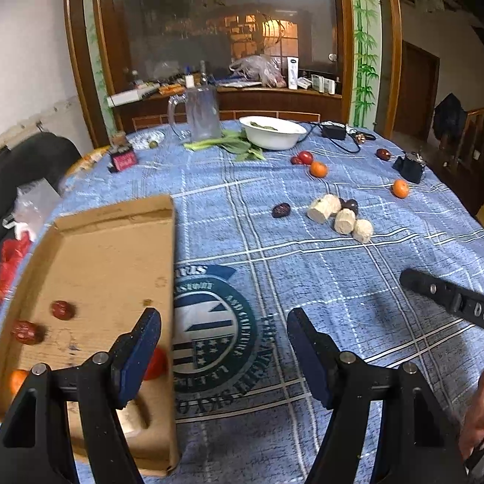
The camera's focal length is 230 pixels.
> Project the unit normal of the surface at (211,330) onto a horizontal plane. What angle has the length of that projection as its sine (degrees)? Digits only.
0
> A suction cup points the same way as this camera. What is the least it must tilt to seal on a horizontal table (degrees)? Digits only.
46
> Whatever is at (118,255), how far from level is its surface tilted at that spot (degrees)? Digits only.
1
